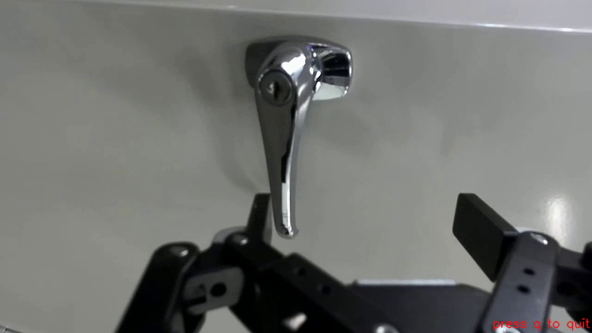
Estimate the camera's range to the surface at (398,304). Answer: 8.8 centimeters
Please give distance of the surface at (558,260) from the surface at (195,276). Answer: 11.2 centimeters
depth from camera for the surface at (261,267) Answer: 9.5 centimeters
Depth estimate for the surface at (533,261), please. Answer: 9.7 centimeters
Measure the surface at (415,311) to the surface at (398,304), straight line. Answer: 0.4 centimeters
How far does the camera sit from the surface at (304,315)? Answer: 8.2 centimeters
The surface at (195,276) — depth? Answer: 10.3 centimeters
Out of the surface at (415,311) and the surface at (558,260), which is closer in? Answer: the surface at (415,311)
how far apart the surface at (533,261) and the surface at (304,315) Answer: 6.8 centimeters
